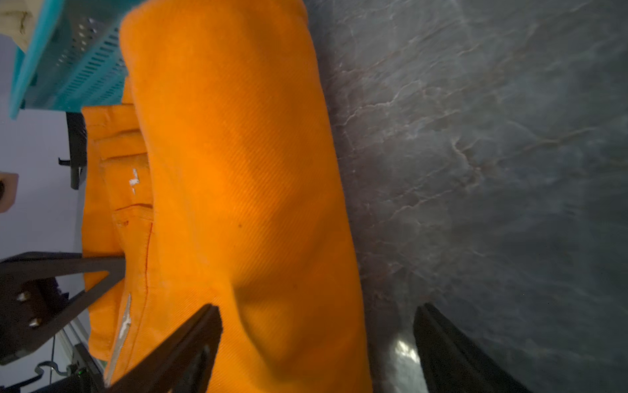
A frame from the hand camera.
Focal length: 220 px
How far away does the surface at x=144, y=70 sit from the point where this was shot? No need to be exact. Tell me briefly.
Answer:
It's roughly 10 centimetres from the lens.
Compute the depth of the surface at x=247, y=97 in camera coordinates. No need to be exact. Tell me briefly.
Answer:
Its depth is about 9 centimetres.
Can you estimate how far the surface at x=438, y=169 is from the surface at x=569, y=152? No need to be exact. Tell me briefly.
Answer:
I get 4 centimetres.
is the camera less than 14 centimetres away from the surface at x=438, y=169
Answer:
yes
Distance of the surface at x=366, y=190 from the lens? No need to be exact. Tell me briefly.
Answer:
I'd estimate 12 centimetres.
